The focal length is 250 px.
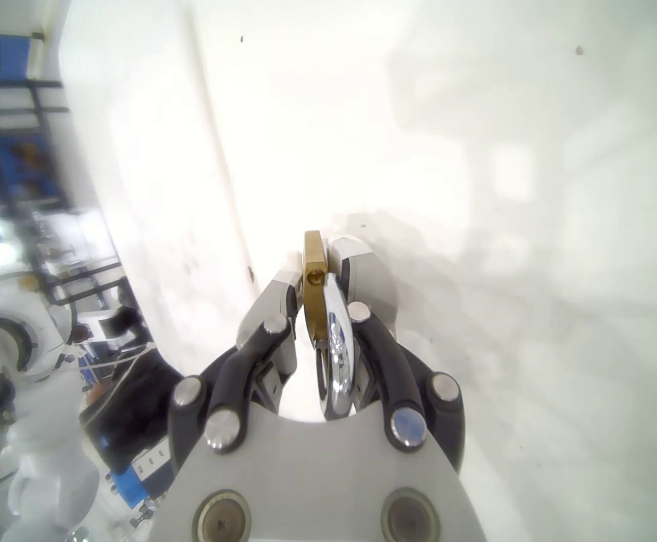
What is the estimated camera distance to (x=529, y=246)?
0.283ft

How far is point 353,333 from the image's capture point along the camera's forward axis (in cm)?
8.5

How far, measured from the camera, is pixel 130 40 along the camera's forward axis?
0.637 ft

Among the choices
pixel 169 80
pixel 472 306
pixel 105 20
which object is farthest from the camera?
pixel 105 20

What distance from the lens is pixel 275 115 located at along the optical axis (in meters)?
0.134

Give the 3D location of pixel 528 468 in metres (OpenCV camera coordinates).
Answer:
(0.103, 0.106, 0.112)

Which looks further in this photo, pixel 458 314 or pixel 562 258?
pixel 458 314

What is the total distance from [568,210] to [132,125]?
1.115 ft

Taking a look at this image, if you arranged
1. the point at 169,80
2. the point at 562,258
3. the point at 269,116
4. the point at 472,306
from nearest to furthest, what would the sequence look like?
the point at 562,258
the point at 472,306
the point at 269,116
the point at 169,80

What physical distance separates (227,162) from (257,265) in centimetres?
7.6

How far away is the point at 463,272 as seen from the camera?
0.103 m

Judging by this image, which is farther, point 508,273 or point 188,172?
point 188,172

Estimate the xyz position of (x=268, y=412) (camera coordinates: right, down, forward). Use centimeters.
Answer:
(-1.4, 3.9, 6.1)

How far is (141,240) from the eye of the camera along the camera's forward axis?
33.6cm

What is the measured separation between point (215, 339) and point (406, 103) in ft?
0.971

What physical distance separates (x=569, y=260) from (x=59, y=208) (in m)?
4.742

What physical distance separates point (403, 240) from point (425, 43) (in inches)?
2.97

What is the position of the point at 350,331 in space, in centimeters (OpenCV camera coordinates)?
(0.9, 2.3, 8.0)

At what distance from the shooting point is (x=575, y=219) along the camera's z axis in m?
0.076

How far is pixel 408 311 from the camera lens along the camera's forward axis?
126mm

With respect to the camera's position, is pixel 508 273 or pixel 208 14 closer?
pixel 508 273

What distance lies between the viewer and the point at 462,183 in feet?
0.304

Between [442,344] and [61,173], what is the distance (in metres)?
4.776
